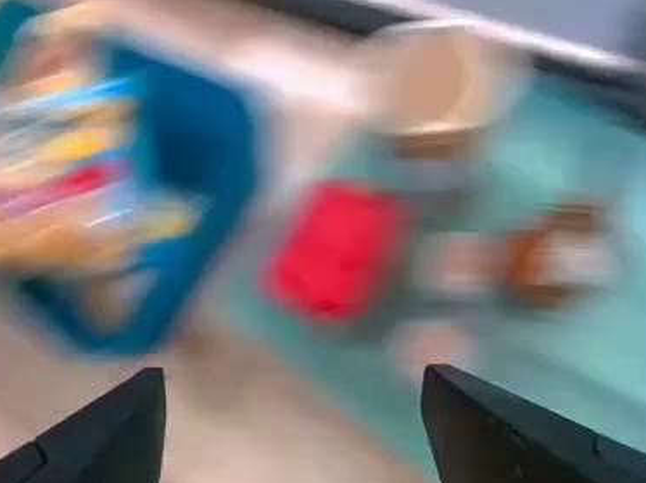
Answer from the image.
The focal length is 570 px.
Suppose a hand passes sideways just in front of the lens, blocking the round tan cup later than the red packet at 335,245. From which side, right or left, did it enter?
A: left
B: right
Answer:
A
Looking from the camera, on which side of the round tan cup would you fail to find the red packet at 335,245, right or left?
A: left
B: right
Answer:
B
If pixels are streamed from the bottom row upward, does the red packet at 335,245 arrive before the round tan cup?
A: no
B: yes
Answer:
B
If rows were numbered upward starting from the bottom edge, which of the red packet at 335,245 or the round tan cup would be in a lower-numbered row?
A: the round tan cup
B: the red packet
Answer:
B
